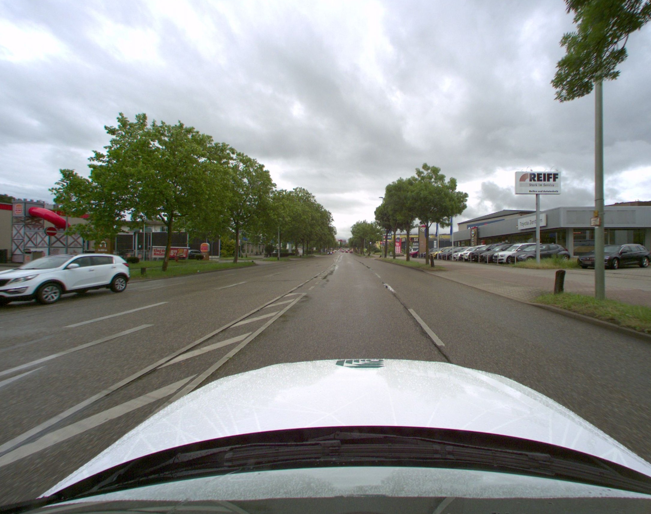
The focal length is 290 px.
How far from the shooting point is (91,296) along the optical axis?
39.8 ft

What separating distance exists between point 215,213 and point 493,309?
2600cm

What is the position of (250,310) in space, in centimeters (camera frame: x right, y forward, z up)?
(-189, 784, -137)

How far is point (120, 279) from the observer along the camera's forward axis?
524 inches

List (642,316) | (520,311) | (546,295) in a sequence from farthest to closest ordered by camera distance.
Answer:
(546,295) > (520,311) > (642,316)

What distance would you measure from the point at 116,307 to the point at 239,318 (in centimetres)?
451

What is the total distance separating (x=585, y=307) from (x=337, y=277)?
11.6m

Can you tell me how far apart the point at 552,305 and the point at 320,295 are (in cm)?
665

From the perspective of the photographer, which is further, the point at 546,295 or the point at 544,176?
the point at 544,176

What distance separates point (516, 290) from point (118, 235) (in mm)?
22183

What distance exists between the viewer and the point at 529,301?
733 cm

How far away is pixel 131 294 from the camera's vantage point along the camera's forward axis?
11936 mm

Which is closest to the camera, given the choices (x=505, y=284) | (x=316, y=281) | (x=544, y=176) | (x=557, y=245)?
(x=505, y=284)

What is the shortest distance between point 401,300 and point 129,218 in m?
22.0

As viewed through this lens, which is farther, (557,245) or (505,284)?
(557,245)

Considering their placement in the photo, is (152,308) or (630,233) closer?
(152,308)

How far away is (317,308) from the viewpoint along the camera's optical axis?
7745 millimetres

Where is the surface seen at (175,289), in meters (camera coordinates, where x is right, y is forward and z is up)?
(-6.13, 12.92, -1.33)

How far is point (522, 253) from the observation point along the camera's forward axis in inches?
775

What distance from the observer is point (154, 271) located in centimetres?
2205

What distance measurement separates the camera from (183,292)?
12.0 meters

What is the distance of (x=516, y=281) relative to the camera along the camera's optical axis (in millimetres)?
11005

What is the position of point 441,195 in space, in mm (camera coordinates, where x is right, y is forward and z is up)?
(7573, 18037, 3950)
